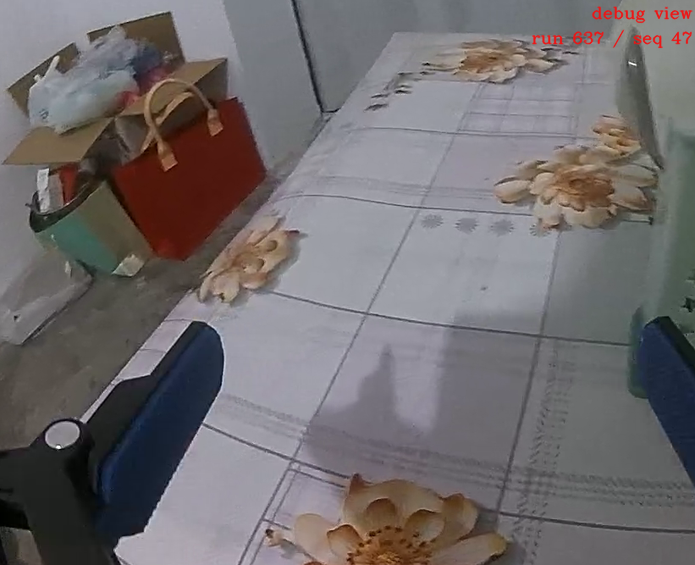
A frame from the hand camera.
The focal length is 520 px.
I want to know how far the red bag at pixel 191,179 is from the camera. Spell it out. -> One hundred fifteen centimetres
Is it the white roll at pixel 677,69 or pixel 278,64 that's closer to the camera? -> The white roll at pixel 677,69
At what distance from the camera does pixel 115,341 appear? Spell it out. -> One hundred six centimetres
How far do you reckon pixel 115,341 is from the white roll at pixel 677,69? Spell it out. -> One hundred thirteen centimetres
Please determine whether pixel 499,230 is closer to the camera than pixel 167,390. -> No
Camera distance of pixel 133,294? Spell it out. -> One hundred sixteen centimetres
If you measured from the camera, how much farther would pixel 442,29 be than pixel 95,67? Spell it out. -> Nineteen centimetres
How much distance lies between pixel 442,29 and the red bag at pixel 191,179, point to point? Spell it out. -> Seventy-five centimetres
